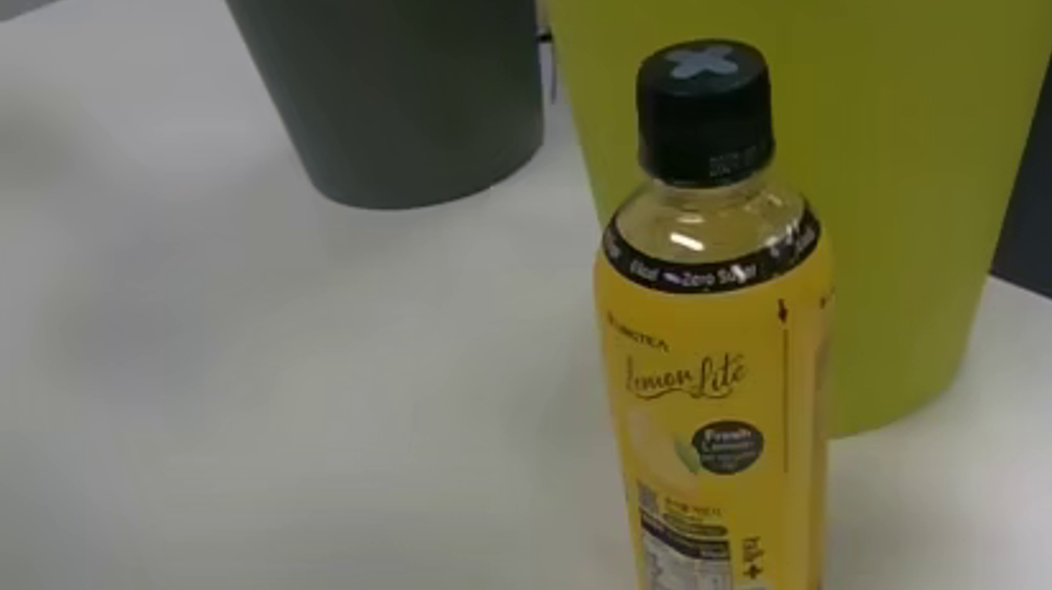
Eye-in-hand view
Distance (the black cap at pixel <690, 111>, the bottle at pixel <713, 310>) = 4.5 centimeters
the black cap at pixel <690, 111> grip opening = 2.9 centimeters
